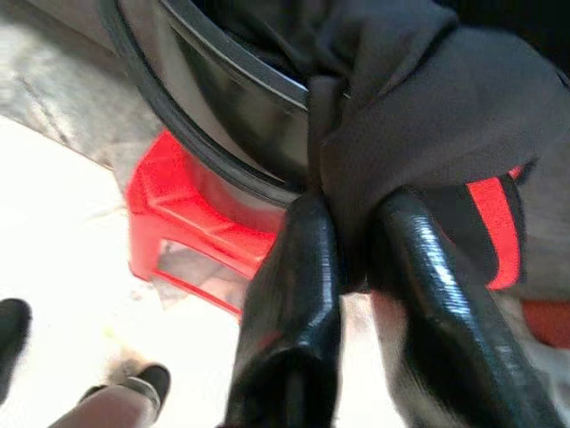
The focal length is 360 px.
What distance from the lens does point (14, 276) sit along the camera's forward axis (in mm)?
695

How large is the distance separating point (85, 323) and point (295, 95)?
73.0cm

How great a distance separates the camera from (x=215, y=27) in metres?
0.139

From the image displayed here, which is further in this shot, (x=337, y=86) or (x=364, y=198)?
(x=337, y=86)

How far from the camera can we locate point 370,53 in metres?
0.093

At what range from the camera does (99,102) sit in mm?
843

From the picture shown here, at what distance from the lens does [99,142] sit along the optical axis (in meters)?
0.816

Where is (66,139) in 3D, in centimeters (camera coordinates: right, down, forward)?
(-48.6, -15.9, 79.9)

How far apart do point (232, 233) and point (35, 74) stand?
734 millimetres

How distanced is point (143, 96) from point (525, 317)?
109.3cm

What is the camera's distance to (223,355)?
74.7 cm

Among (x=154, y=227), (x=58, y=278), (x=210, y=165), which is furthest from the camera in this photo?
(x=58, y=278)

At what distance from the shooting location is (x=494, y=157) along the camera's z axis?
0.096 m

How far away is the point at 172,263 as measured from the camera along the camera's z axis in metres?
0.774

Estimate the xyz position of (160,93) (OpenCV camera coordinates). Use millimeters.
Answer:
(-71, -68, 207)

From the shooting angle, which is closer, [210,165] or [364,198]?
[364,198]

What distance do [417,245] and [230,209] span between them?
34.1 cm

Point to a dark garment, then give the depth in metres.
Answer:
[419, 117], 0.080 metres
